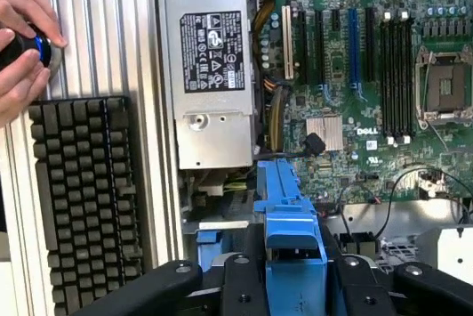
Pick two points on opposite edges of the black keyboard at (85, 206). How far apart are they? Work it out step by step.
Real size: about 12.1 cm
Endpoints: (41, 211), (135, 202)
Size in pixels = sqrt((135 - 41)^2 + (211 - 202)^2) = 94 px
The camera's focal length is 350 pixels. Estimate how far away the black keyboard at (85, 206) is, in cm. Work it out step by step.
Distance = focal length * real size / size in pixels = 350 * 12.1 / 94 = 45.1 cm
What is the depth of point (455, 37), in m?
0.434
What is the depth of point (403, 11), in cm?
42.8
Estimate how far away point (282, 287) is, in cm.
11.3
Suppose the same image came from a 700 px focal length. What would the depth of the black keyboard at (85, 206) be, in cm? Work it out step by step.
Distance = focal length * real size / size in pixels = 700 * 12.1 / 94 = 90.1 cm
